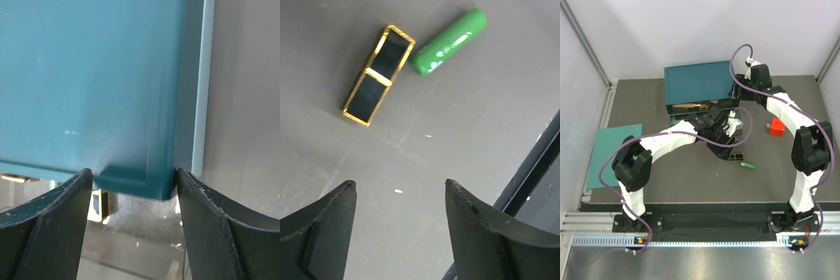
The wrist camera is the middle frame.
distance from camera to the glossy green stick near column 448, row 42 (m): 0.200
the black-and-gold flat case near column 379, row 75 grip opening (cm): 2.4
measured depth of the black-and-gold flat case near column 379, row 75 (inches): 7.5
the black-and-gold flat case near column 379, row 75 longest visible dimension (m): 0.075
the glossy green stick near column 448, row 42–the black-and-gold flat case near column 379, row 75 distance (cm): 6.3
